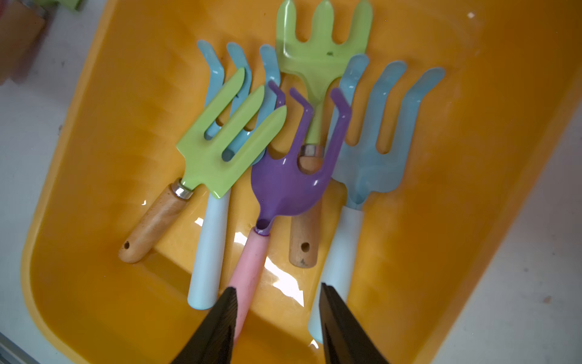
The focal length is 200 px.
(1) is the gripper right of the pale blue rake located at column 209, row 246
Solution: yes
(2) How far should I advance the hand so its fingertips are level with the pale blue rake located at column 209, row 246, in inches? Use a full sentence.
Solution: Only counting the approach direction, the pale blue rake located at column 209, row 246 is forward of the fingertip plane by 2.8in.
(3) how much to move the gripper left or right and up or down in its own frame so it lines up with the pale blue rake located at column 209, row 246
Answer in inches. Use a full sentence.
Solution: The in-plane displacement from the gripper axis to the pale blue rake located at column 209, row 246 amounts to 2.5in to the left and 1.4in down.
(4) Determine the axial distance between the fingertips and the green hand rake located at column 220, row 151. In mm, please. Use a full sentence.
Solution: Only counting the approach direction, the green hand rake located at column 220, row 151 is forward of the fingertip plane by 99mm.
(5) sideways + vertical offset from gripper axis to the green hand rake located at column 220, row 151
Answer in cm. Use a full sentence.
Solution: To line the gripper up with the green hand rake located at column 220, row 151 in its own frame, it should move 5.2cm to the left and 3.3cm up.
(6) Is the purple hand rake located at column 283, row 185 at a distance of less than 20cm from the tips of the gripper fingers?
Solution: yes
